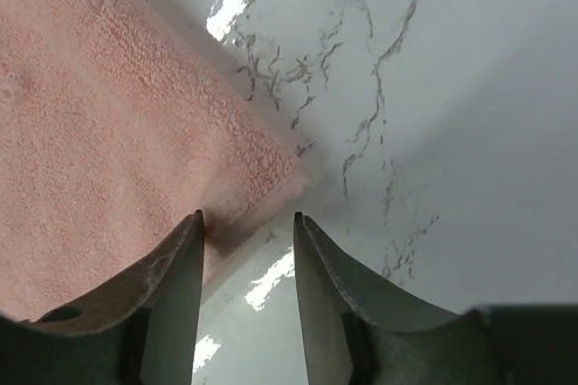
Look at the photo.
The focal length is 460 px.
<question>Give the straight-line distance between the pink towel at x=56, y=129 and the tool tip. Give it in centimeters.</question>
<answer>8.0</answer>
